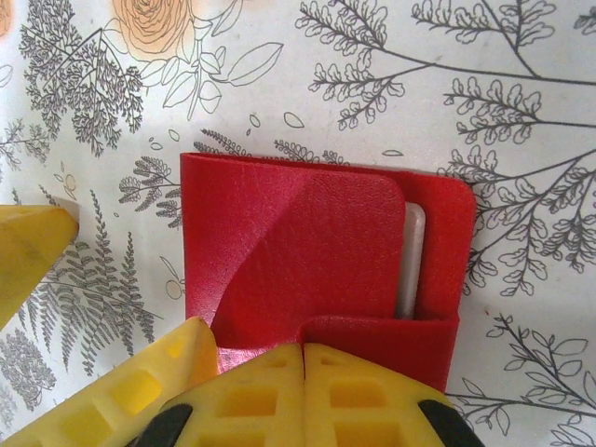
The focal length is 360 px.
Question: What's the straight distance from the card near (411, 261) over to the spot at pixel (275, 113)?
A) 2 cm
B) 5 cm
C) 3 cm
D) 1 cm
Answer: B) 5 cm

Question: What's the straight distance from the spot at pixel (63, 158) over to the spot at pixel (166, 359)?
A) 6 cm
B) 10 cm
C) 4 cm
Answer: B) 10 cm

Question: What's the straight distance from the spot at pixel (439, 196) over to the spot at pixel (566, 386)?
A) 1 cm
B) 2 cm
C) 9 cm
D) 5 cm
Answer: D) 5 cm

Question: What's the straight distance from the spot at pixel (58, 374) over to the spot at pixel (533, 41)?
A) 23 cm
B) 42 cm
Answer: A) 23 cm

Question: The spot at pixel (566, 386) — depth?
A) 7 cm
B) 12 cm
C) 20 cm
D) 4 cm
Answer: A) 7 cm

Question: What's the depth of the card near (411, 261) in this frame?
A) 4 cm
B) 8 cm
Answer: B) 8 cm

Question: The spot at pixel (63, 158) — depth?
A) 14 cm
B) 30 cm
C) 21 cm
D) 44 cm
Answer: A) 14 cm

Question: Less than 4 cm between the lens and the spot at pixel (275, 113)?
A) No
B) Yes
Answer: A) No

